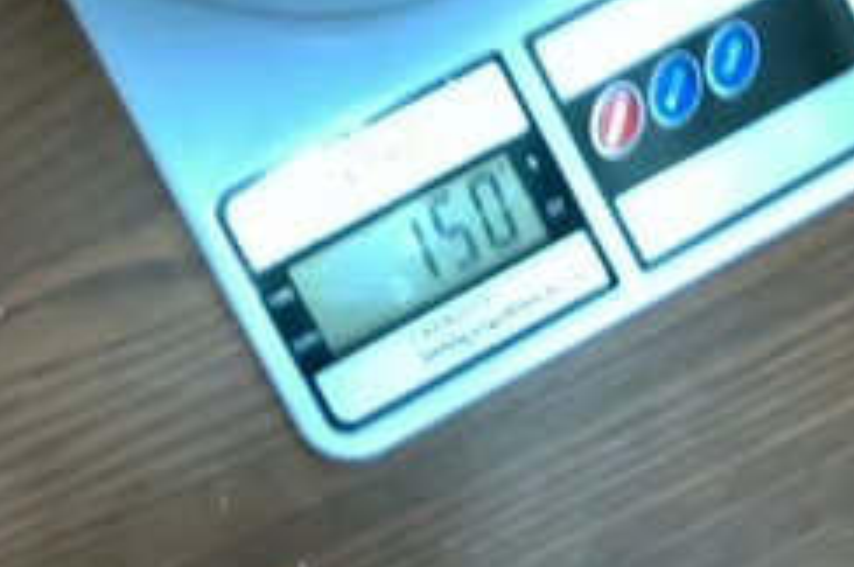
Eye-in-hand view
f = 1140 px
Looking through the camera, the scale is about 0.24 metres away.
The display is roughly 0.02 metres across.
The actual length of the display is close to 0.05 metres.
